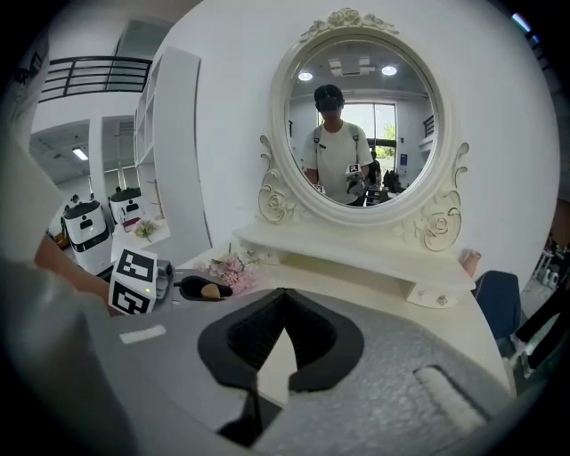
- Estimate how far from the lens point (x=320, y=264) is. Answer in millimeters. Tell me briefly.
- Looks like 423 millimetres.
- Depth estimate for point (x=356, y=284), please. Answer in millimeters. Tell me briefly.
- Roughly 333 millimetres from the viewpoint.
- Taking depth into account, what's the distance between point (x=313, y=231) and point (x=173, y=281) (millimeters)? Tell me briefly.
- ~395 millimetres
